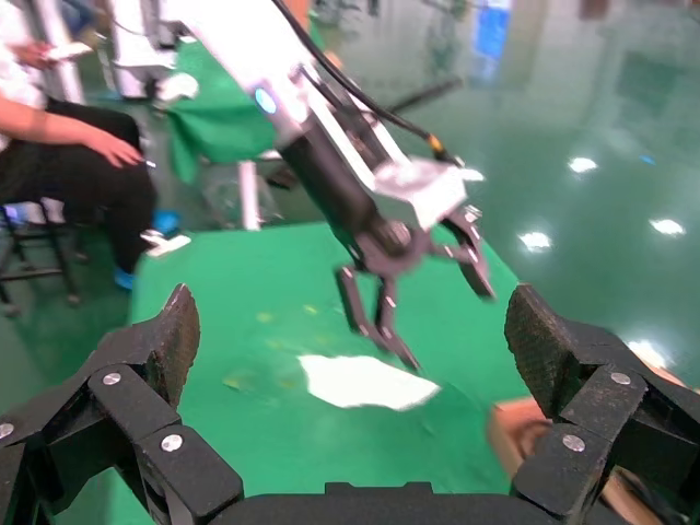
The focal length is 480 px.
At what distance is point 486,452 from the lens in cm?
52.8

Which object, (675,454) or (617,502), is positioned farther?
(617,502)

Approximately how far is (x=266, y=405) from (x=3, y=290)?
152.8 cm

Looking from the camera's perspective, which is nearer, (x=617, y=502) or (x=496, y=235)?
(x=617, y=502)

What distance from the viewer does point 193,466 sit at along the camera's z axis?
74 millimetres

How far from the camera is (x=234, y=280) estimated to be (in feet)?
2.452

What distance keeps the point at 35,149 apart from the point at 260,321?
0.874 meters

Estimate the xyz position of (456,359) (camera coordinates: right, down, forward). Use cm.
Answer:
(13.9, 12.8, 63.7)

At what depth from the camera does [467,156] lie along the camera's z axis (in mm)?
2831

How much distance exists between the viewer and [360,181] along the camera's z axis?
1.215 ft

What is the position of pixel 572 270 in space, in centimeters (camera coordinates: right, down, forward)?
(90.8, 3.4, 201.5)

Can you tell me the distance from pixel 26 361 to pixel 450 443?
1.443m

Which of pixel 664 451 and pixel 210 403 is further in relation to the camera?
pixel 210 403

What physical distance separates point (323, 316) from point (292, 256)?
156 mm

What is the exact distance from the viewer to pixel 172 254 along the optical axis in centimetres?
79.8

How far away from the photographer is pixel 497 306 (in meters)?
0.727

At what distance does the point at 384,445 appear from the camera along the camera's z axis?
1.731ft
